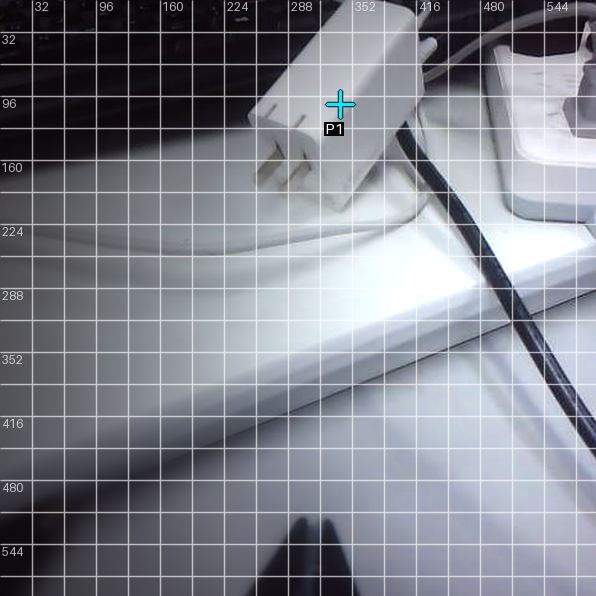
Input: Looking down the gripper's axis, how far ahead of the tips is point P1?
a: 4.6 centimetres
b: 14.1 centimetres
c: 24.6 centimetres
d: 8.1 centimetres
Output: b
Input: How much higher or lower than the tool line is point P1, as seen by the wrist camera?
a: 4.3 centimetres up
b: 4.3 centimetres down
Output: a
